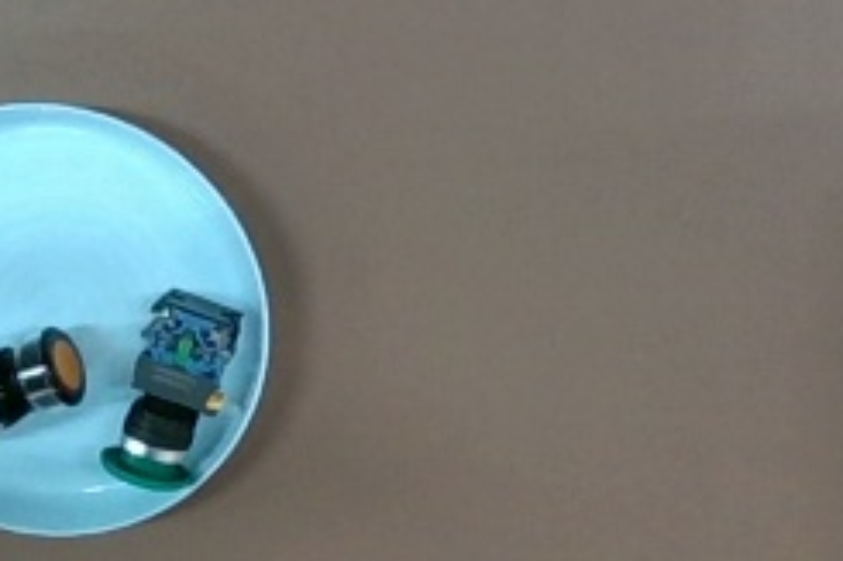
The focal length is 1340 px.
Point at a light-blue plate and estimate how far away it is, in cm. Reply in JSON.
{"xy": [15, 221], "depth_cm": 56.4}
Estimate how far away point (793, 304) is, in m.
0.570
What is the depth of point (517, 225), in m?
0.564
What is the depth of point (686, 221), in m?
0.564
